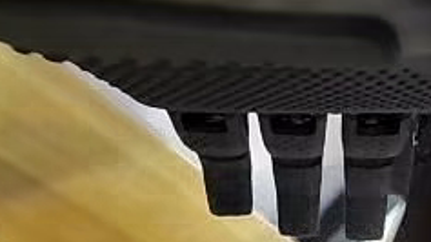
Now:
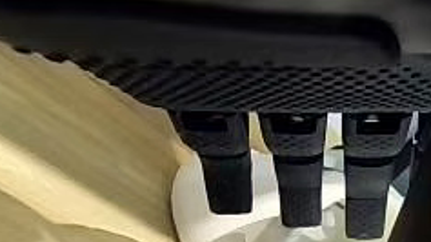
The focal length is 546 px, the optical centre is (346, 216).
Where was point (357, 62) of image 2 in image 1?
on the gripper
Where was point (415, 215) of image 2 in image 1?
on the gripper
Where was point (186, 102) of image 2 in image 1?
on the gripper
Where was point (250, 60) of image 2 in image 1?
on the gripper
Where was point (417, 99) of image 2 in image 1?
on the gripper
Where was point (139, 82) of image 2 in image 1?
on the gripper
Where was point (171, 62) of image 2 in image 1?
on the gripper
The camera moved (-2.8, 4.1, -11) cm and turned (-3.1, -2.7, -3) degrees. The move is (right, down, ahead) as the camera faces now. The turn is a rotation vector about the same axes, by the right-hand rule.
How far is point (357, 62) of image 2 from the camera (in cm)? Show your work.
Match in image 1: it moves with the camera, so can't triangulate
Depth by eye ≈ 6.1 cm
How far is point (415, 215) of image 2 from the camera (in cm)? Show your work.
Match in image 1: it moves with the camera, so can't triangulate
Depth by eye ≈ 6.2 cm
